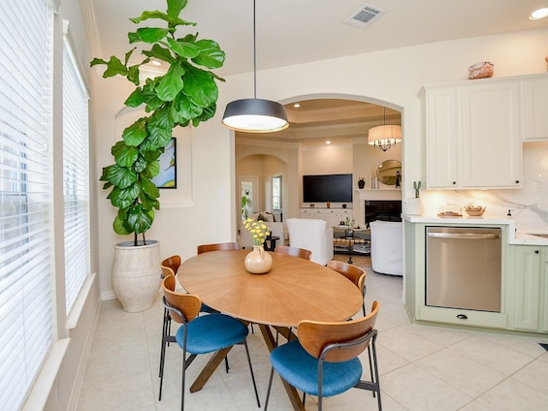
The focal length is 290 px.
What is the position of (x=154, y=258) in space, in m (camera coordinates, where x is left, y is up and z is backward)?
(1.35, -0.60, -3.20)

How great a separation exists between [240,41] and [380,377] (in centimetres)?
339

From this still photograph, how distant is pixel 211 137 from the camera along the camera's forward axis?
3954 mm

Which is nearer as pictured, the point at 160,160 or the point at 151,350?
the point at 151,350

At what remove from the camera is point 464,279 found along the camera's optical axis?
277cm

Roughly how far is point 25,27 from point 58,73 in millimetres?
389

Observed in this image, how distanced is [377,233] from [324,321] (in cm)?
358

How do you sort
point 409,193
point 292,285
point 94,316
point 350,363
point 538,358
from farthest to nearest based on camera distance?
point 409,193
point 94,316
point 538,358
point 292,285
point 350,363

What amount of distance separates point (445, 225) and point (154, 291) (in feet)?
10.2

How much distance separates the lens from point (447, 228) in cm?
277

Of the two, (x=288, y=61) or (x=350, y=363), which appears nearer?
(x=350, y=363)

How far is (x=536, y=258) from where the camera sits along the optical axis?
102 inches

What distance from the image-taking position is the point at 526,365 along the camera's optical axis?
2.25 m

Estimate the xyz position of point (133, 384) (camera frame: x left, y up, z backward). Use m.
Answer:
(0.99, -1.26, -1.98)

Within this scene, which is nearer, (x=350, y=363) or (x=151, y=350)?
(x=350, y=363)

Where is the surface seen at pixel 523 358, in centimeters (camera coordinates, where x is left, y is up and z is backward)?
(-199, -122, -236)

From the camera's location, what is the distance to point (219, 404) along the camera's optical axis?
5.91 feet

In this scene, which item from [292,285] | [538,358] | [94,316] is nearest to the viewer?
[292,285]

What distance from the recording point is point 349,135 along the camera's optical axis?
25.0 ft

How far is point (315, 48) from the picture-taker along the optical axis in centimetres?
334

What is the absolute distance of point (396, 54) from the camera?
3398mm

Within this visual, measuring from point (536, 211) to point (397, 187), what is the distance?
4476 millimetres

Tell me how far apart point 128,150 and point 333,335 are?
8.32 feet
